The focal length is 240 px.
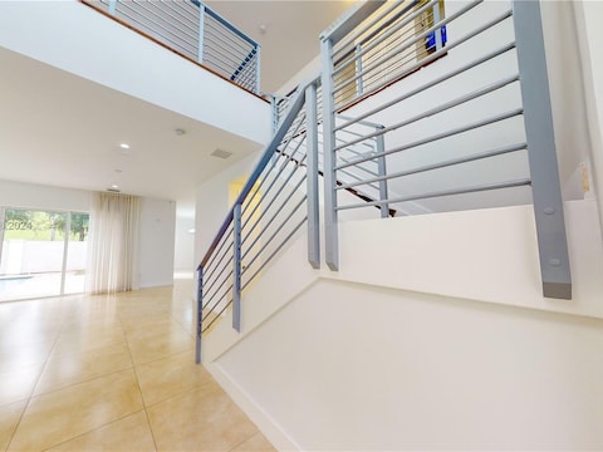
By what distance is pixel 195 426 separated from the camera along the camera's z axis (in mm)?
1432

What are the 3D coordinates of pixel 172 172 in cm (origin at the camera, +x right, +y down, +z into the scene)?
(-227, -92, 389)

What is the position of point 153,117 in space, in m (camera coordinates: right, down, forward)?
(-1.51, -1.09, 2.25)

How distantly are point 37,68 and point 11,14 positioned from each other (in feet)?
1.06

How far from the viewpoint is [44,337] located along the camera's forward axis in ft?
8.21

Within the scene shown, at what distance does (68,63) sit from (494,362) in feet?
9.77

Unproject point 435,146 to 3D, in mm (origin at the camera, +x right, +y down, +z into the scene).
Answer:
(989, -616, 2022)

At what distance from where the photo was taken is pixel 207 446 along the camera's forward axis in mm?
1305

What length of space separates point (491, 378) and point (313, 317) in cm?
67

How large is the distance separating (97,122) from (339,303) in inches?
116

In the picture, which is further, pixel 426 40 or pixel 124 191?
pixel 124 191

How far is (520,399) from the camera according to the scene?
699mm

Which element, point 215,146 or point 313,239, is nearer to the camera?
point 313,239

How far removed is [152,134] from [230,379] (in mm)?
2641

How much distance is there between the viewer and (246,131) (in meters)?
2.90

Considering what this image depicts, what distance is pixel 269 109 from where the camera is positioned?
10.7 ft

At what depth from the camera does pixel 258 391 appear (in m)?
1.52

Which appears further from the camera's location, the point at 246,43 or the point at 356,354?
the point at 246,43

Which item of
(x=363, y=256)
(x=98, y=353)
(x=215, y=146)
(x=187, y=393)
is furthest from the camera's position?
(x=215, y=146)

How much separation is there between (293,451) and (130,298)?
4870mm

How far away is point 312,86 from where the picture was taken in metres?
1.28

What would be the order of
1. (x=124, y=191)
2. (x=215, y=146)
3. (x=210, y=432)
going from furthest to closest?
1. (x=124, y=191)
2. (x=215, y=146)
3. (x=210, y=432)

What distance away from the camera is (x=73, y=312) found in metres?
3.50
